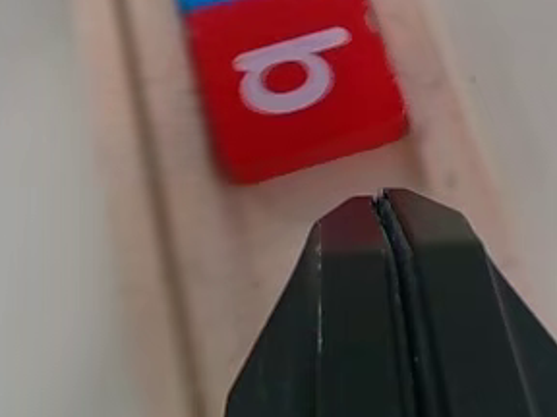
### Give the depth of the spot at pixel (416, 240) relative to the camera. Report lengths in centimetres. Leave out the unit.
7.5

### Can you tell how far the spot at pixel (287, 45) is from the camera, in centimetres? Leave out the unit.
12.1

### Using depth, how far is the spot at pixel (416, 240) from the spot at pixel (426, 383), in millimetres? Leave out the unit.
17

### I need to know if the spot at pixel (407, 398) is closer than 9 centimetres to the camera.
Yes.

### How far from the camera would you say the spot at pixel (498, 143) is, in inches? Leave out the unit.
4.8

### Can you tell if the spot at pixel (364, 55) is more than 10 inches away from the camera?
No.

